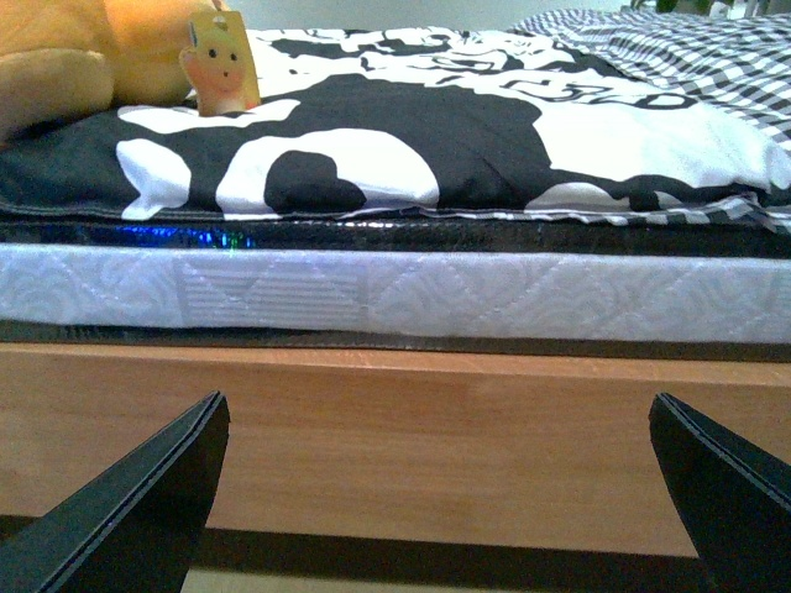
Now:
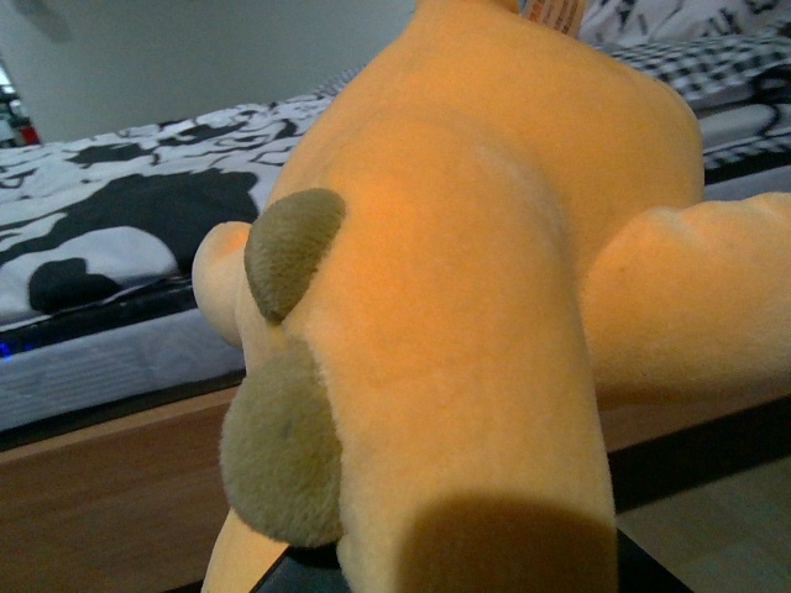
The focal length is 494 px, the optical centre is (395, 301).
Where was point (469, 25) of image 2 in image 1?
out of view
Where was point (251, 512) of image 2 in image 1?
moved
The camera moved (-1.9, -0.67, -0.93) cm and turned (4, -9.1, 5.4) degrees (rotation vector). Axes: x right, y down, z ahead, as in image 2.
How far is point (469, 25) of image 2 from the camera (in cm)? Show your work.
In image 1: out of view, so can't triangulate
Depth ≈ 12.3 cm
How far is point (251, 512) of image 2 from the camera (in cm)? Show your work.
In image 1: it moved, so can't triangulate
Depth ≈ 6.1 cm
